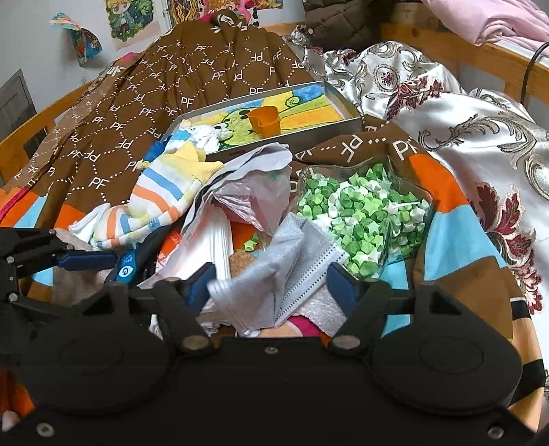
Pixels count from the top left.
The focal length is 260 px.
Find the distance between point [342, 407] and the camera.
Close to 3.7 centimetres.
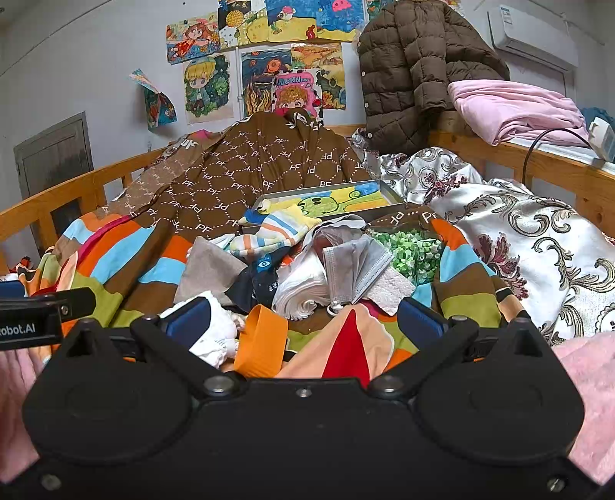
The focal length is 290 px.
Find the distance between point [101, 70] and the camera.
Close to 107.0 centimetres.
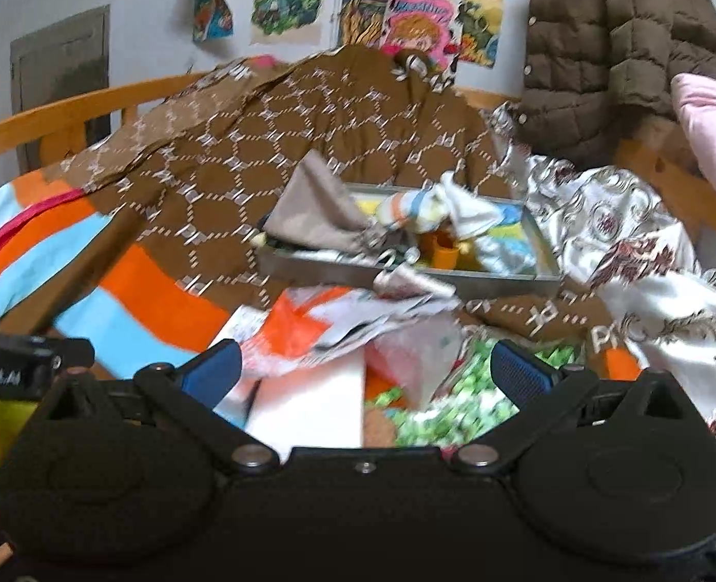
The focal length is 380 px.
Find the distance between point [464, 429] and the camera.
Close to 32.8 centimetres.
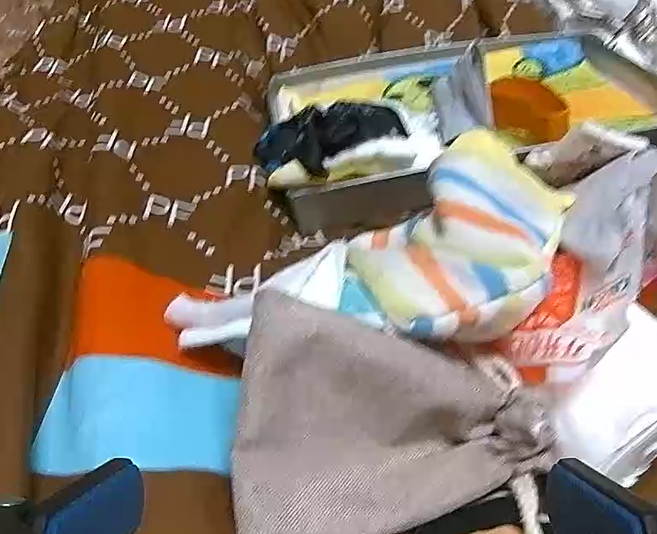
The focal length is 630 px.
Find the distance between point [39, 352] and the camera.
Close to 30.7 centimetres.
